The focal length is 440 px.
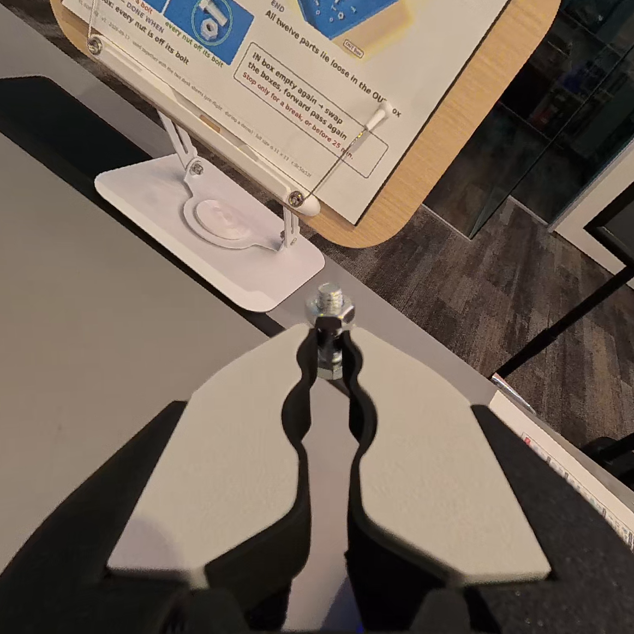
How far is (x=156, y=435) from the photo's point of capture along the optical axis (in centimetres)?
8.4

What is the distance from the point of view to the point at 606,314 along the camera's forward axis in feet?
9.605

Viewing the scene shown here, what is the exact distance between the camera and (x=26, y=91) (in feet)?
1.731

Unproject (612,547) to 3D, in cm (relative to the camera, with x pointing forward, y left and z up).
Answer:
(6.1, -4.5, -3.5)

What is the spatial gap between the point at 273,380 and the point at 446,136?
0.952 feet

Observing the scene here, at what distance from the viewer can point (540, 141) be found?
4737mm

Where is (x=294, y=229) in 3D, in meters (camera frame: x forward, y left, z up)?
(0.487, 0.022, 0.090)

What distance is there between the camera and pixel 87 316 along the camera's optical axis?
0.364m

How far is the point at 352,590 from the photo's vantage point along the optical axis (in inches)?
11.74

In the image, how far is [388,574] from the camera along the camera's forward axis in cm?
6.5

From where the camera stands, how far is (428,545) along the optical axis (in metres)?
0.062

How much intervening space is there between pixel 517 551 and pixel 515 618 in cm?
1.0

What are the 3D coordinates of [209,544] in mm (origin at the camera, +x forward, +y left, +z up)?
(63, 16, -34)

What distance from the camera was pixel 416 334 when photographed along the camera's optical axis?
21.53 inches

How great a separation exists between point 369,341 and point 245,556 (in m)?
0.065
